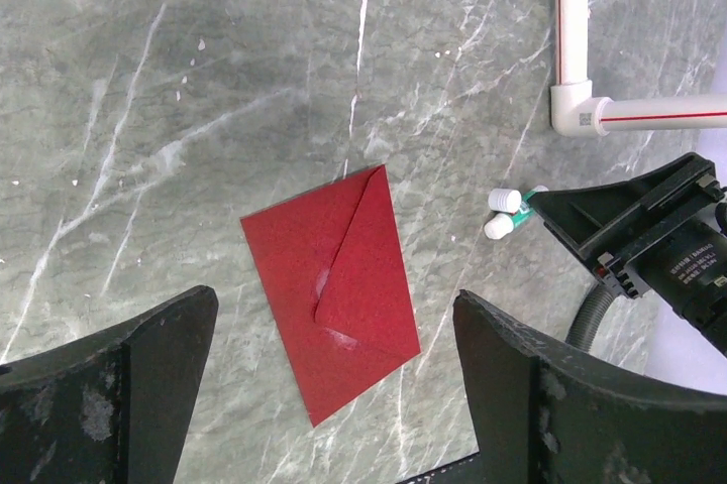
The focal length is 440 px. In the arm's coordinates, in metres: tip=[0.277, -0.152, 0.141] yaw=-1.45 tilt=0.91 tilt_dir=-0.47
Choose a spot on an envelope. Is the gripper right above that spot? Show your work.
Envelope: pixel (324, 241)
Spot straight below the gripper: (210, 242)
Error right in the picture ~ 0.076 m
Error up in the picture ~ -0.005 m
Picture right, in the arm's axes = (cos(yaw), sin(yaw)) = (cos(-1.45), sin(-1.45)) = (0.121, -0.993)
Picture up, in the arm's axes = (-sin(yaw), cos(yaw)) = (0.993, 0.121)
Move = error right * picture right + error up * picture up = 0.076 * (0.121, -0.993) + (-0.005) * (0.993, 0.121) = (0.004, -0.076) m
Target = tip + move = (0.277, -0.152) + (0.004, -0.076) = (0.281, -0.228) m
Length of the move = sqrt(0.004**2 + (-0.076)**2) = 0.076 m
Lined up (within 0.02 m)? 0.076 >= 0.02, so no
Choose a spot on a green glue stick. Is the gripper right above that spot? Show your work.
Green glue stick: pixel (505, 222)
Spot straight below the gripper: (210, 242)
Error right in the picture ~ 0.250 m
Error up in the picture ~ 0.000 m
Picture right, in the arm's axes = (cos(yaw), sin(yaw)) = (cos(-1.45), sin(-1.45)) = (0.121, -0.993)
Picture up, in the arm's axes = (-sin(yaw), cos(yaw)) = (0.993, 0.121)
Move = error right * picture right + error up * picture up = 0.250 * (0.121, -0.993) + 0.000 * (0.993, 0.121) = (0.030, -0.248) m
Target = tip + move = (0.277, -0.152) + (0.030, -0.248) = (0.307, -0.400) m
Length of the move = sqrt(0.030**2 + (-0.248)**2) = 0.250 m
Lined up (within 0.02 m)? 0.250 >= 0.02, so no
